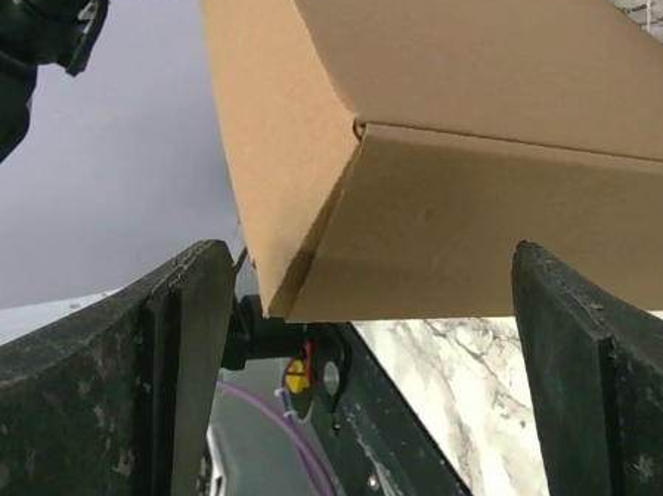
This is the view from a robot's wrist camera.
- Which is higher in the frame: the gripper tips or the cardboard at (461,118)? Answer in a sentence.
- The cardboard at (461,118) is higher in the frame.
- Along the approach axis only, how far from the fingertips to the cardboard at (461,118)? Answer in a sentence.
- The approach depth from the fingertips to the cardboard at (461,118) is about 2.2 cm.
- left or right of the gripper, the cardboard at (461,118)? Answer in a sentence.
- Relative to the gripper, the cardboard at (461,118) is on the right.
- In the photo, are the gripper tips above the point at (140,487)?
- Yes.
